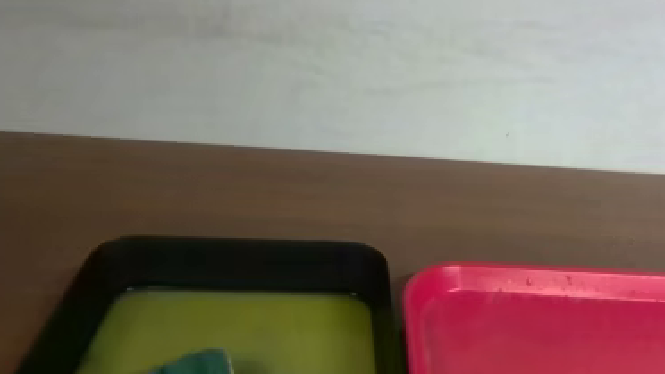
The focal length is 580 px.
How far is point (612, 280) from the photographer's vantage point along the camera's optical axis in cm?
40.9

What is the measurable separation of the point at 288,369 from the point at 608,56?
441mm

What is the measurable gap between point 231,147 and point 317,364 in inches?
13.15

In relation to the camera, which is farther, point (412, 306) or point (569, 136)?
point (569, 136)

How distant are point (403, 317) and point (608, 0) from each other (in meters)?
0.38

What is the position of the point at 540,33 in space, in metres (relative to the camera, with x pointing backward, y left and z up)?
(-0.558, -0.200, 0.146)

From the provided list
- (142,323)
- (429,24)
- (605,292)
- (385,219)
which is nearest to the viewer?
(142,323)

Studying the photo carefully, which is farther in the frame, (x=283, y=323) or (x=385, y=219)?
(x=385, y=219)

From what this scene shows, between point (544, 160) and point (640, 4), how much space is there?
17.0 centimetres

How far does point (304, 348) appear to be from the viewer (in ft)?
1.14

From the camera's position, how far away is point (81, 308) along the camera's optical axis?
1.122ft

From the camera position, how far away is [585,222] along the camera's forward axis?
0.51 metres

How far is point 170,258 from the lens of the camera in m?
0.38

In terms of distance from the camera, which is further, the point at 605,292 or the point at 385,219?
the point at 385,219

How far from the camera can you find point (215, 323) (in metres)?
0.36

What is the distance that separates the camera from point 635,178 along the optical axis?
0.60 meters

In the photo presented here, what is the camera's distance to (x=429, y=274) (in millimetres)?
403

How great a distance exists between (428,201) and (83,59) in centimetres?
37.1

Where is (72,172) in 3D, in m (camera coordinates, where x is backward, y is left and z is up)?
(-0.551, 0.242, 0.013)

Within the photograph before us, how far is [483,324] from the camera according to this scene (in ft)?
1.22

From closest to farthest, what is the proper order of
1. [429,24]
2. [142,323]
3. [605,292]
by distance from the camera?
[142,323] < [605,292] < [429,24]

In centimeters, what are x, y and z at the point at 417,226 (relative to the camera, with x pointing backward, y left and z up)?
(-48.8, -7.2, -3.4)

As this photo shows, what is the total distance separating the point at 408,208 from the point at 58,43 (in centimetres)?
38.3
